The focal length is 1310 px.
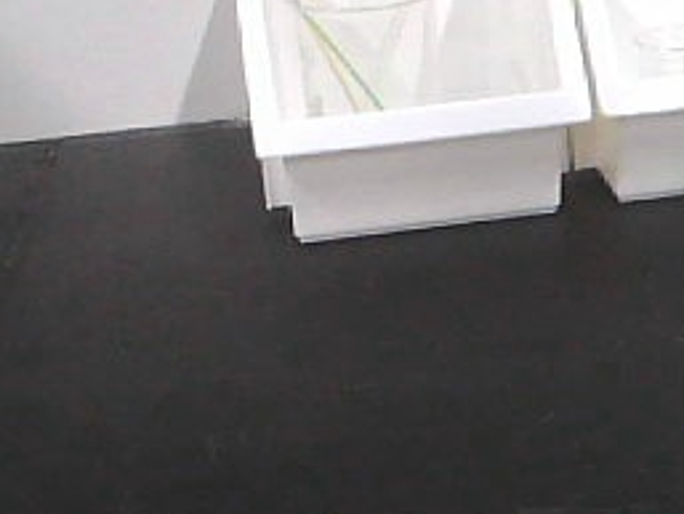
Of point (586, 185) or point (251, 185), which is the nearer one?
point (586, 185)

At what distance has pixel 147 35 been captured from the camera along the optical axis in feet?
2.686

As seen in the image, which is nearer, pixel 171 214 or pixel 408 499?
pixel 408 499

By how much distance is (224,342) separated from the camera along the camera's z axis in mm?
561

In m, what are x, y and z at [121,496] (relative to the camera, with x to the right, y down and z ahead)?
(-0.076, 0.083, 0.466)

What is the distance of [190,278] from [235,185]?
116 mm

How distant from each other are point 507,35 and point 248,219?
0.575ft

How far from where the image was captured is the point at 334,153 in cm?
61.0

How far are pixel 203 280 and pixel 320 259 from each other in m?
0.055

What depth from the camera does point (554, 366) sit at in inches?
20.19

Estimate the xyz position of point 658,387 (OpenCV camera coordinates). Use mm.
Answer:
(120, 50, 489)

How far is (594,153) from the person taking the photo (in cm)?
66.9

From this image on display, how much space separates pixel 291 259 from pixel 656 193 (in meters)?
0.186

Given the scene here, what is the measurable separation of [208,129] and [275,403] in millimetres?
344

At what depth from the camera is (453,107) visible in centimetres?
60.4

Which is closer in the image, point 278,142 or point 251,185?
point 278,142

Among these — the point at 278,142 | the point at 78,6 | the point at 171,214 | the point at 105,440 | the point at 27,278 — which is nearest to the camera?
the point at 105,440

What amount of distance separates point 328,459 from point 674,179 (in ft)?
0.883

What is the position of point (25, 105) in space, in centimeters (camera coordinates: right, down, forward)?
(-19.2, -9.2, 83.3)

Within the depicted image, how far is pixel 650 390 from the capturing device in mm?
488

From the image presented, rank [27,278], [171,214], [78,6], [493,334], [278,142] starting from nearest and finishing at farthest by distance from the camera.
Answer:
1. [493,334]
2. [278,142]
3. [27,278]
4. [171,214]
5. [78,6]

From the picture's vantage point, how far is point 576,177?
68.5 centimetres

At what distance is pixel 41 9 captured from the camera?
81.0 cm
